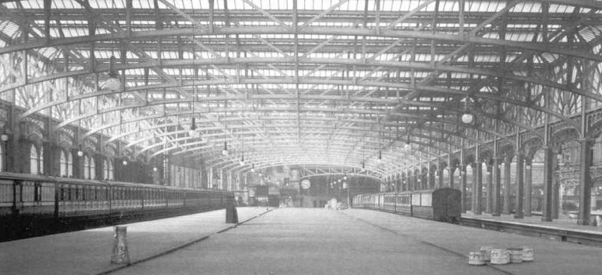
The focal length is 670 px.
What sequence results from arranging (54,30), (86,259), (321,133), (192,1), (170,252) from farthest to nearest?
(321,133) > (54,30) > (192,1) > (170,252) > (86,259)

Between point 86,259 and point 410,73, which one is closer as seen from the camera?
point 86,259

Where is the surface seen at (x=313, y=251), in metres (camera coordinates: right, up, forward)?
(0.37, -3.32, 19.56)

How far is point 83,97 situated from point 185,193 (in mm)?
26865

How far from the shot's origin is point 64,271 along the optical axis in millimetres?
13470

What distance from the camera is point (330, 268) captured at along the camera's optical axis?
1481 cm

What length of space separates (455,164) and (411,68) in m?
34.6

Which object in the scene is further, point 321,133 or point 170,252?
point 321,133

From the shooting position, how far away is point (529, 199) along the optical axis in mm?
46440

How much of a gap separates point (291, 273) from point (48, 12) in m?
16.0

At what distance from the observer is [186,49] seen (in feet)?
109

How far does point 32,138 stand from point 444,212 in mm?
26587

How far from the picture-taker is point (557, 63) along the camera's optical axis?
3459 cm

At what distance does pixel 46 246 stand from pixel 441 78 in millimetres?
28930

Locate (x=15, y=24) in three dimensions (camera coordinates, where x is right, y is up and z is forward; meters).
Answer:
(-13.12, 5.20, 30.83)

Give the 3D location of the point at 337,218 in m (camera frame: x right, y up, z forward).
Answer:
(2.90, -6.34, 52.82)

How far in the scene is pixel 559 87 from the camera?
30795 mm

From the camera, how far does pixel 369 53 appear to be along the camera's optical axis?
37029mm

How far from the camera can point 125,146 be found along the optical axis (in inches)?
2308

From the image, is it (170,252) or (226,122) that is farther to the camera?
(226,122)

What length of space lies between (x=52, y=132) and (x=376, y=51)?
72.3 ft

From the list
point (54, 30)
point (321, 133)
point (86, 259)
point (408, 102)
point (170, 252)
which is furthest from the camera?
point (321, 133)

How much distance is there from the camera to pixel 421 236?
86.1ft
